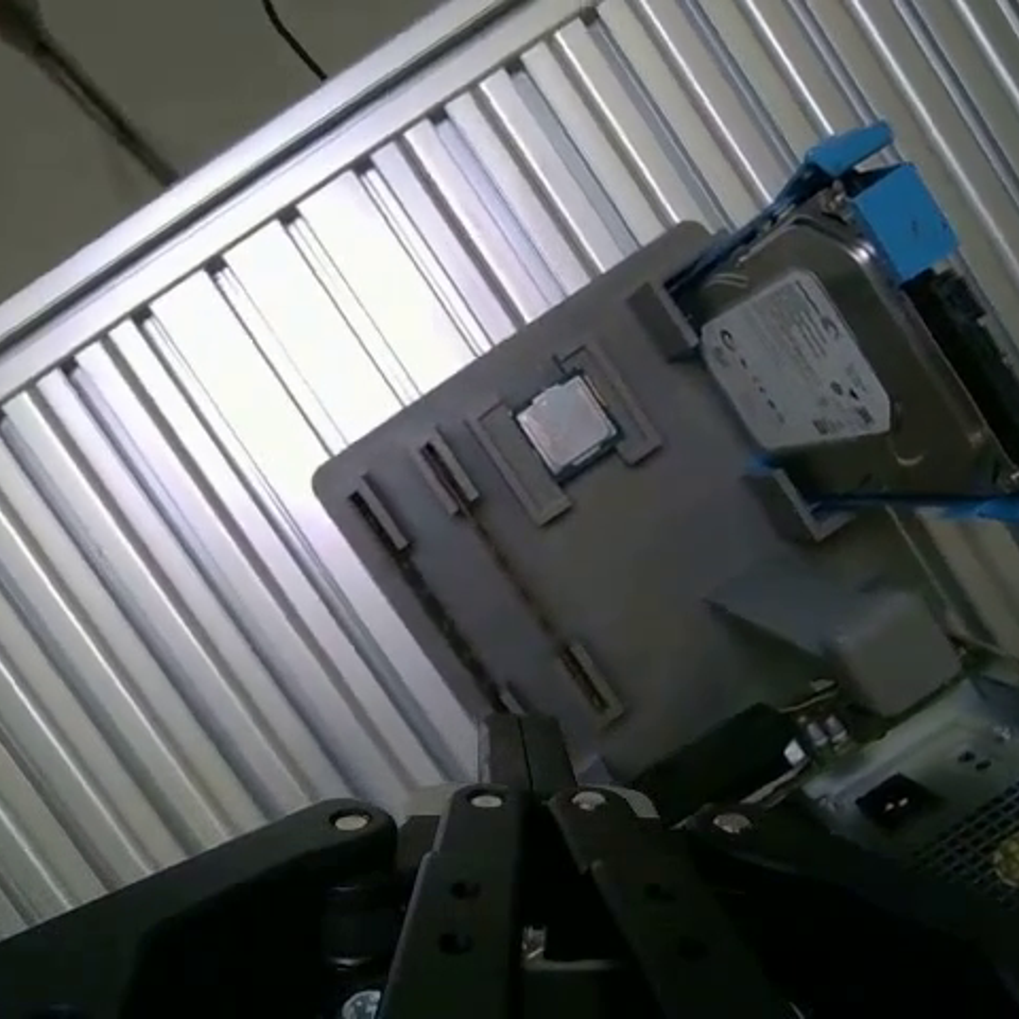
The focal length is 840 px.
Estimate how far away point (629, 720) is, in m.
0.371
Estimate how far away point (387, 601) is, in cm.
37.3
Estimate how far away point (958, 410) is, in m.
0.226
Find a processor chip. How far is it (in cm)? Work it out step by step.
Position in the image: (567, 425)
Endpoints: (546, 392), (591, 459)
Size in the image = √((591 - 546)² + (459 - 392)²) = 81 px
Real size ≈ 3.4 cm
Distance from the camera = focal length · real size / size in the image = 840 · 3.4 / 81 = 35.3 cm
